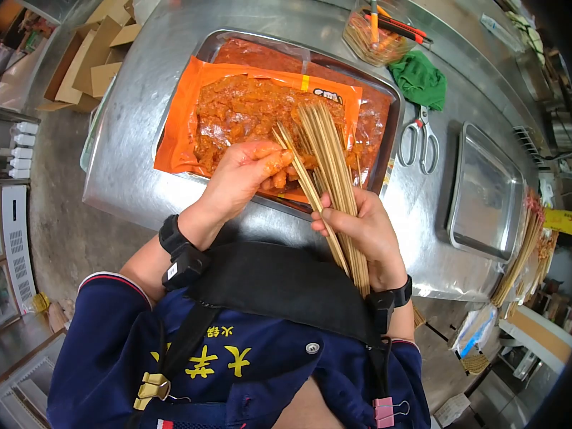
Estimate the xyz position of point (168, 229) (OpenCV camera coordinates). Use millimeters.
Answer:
(-139, 18, 234)

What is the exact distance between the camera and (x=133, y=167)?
0.341m

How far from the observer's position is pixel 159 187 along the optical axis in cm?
35.1

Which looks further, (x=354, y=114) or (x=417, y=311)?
(x=417, y=311)

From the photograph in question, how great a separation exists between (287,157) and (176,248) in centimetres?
16.7

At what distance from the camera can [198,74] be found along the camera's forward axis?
304mm

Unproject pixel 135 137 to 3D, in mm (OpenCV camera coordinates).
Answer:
(-288, -150, 336)

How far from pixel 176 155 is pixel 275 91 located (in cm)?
18.8

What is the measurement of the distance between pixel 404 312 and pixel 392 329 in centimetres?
3.2

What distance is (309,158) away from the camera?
0.272 meters

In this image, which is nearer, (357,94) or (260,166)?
(260,166)

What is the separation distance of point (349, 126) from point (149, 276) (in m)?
0.369

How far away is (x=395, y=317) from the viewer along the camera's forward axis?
271mm

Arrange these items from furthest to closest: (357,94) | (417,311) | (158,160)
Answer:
(417,311)
(357,94)
(158,160)

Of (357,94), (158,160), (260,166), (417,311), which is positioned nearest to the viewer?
(260,166)

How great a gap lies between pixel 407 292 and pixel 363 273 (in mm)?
76

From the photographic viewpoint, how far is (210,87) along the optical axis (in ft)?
0.970

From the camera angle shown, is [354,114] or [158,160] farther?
[354,114]

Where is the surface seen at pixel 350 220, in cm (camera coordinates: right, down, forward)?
(7.1, 0.7, 23.6)

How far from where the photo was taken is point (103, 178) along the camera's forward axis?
0.338 meters

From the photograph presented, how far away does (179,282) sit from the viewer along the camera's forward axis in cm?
21.8

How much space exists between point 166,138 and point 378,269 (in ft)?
1.175

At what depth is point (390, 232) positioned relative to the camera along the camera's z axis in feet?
0.784
